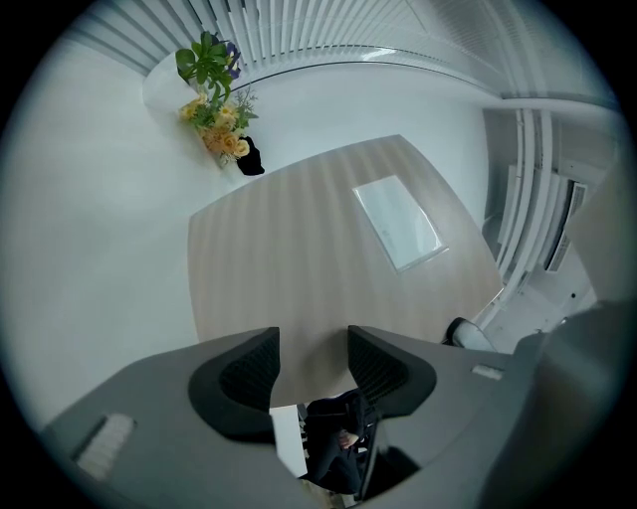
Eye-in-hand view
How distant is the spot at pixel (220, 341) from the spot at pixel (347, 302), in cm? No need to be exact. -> About 9 centimeters apart.
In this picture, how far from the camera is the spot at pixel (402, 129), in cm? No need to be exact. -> I'd say 61 centimeters.
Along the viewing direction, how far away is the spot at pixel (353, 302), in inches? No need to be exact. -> Close to 4 inches.
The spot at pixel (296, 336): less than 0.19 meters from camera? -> Yes.
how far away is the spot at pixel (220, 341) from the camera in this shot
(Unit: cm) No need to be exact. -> Somewhere near 7 centimeters.
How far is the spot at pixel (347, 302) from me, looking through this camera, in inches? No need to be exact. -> About 4 inches.
